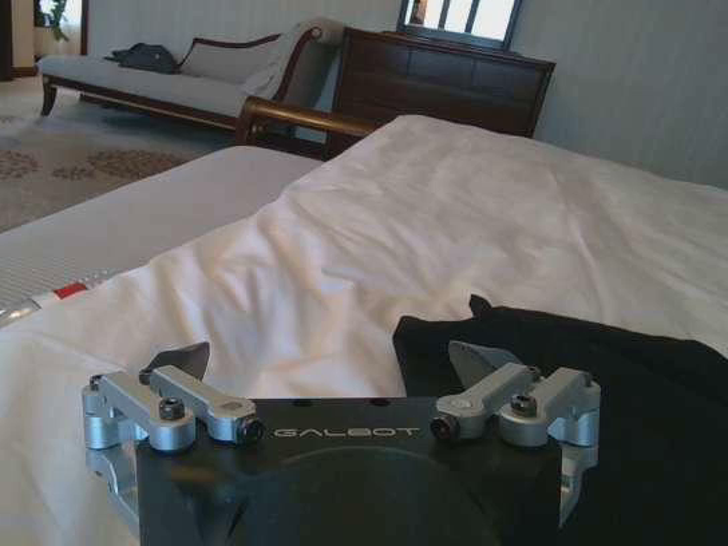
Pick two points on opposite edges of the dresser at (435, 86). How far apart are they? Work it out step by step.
Physical span ≈ 107.3 cm
Opposite edges: (340, 71), (541, 103)
Apparent span = √((541 - 340)² + (103 - 71)²) = 204 px
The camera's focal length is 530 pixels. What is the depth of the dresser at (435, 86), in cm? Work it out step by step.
Distance from the camera = focal length × physical span / apparent span = 530 × 107.3 / 204 = 278.8 cm
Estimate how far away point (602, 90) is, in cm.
297.4
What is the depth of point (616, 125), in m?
3.002
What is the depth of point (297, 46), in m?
2.739
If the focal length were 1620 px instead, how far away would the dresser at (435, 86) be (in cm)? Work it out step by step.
Distance from the camera = focal length × physical span / apparent span = 1620 × 107.3 / 204 = 852.1 cm
